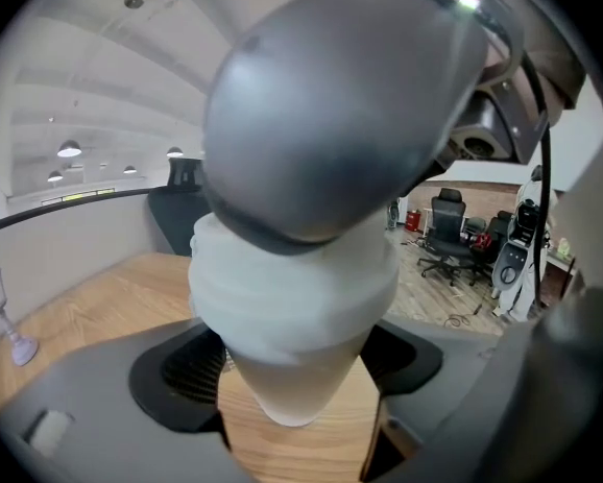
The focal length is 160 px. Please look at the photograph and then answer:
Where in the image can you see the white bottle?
(293, 320)

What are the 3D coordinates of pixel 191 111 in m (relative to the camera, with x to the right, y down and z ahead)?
(-3.315, -4.005, 3.308)

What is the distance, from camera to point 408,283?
5.380 feet

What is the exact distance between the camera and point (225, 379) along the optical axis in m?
0.14

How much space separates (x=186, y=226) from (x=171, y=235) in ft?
0.29

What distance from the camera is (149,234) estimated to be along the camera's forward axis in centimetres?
52.9

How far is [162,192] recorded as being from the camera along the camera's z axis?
1.802 ft

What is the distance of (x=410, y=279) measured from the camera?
1720 mm

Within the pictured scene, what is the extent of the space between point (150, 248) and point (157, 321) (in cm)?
54.4

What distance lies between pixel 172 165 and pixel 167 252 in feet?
1.38

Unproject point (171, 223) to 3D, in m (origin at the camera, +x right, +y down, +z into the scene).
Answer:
(-0.597, -0.082, 0.593)

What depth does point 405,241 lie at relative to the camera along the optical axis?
3154 millimetres

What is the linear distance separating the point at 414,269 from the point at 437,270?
0.39 m

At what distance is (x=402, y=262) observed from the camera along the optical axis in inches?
86.18

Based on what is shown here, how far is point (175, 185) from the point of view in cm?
59.5
